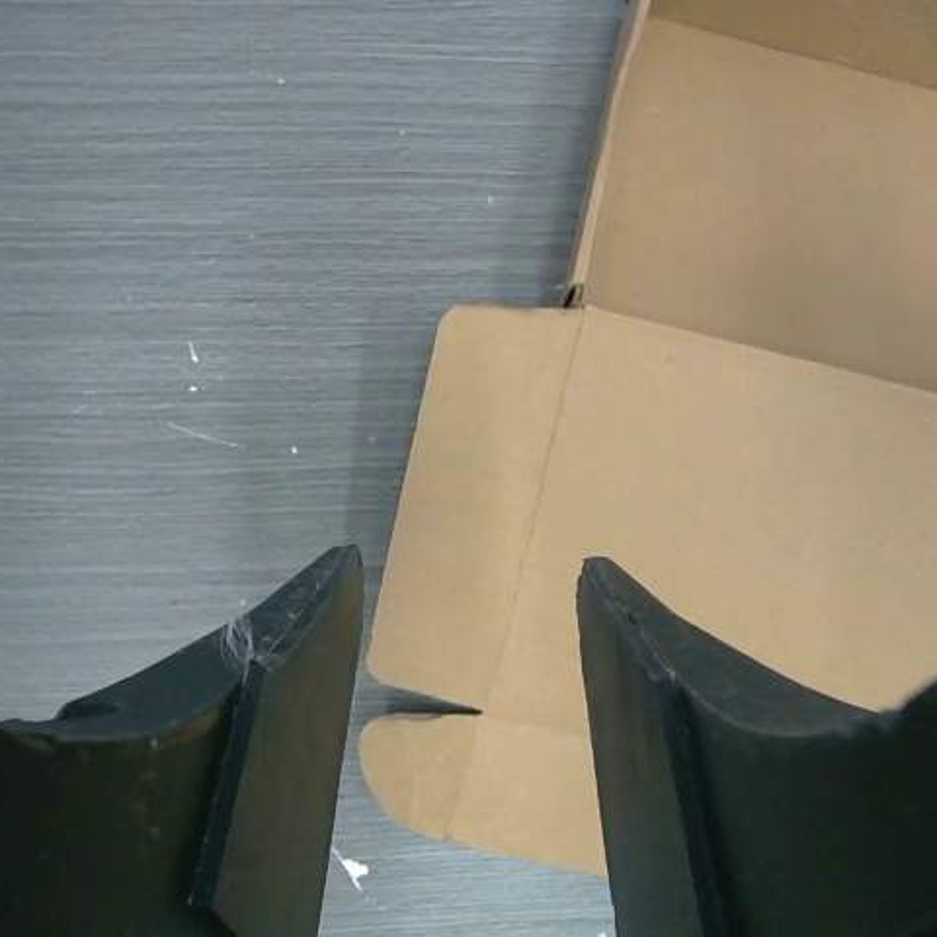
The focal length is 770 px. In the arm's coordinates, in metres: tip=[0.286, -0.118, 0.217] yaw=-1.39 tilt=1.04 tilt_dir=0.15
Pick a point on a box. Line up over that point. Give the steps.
Box: at (799, 430)
Where the gripper would land: (439, 575)
Error right in the picture ~ 0.147 m
Error up in the picture ~ 0.061 m
Picture right, in the arm's axes = (cos(yaw), sin(yaw)) = (cos(-1.39), sin(-1.39)) = (0.180, -0.984)
Picture up, in the arm's axes = (-sin(yaw), cos(yaw)) = (0.984, 0.180)
Move = error right * picture right + error up * picture up = 0.147 * (0.180, -0.984) + 0.061 * (0.984, 0.180) = (0.086, -0.134) m
New position = tip + move = (0.286, -0.118) + (0.086, -0.134) = (0.372, -0.252) m
Distance to move = sqrt(0.086**2 + (-0.134)**2) = 0.159 m
Lined up already (within 0.02 m)? 0.159 >= 0.02, so no
